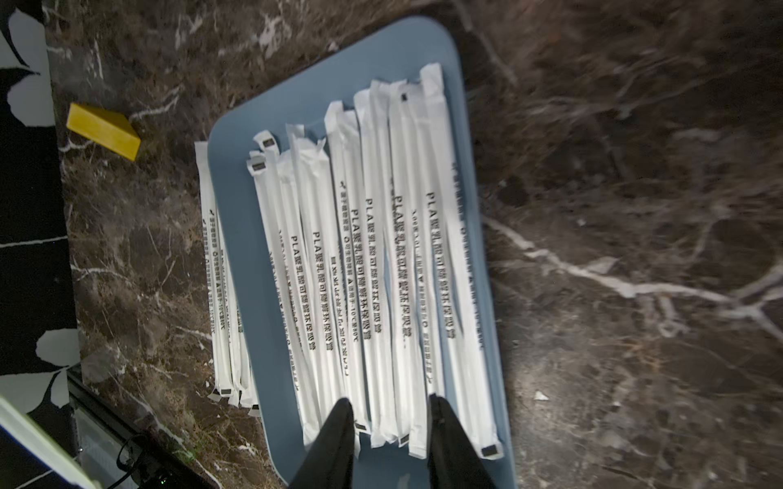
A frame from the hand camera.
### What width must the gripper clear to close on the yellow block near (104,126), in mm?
36 mm.

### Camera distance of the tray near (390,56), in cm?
16 cm.

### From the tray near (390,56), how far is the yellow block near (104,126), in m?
0.34 m.

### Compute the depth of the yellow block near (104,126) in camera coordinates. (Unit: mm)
295 mm.

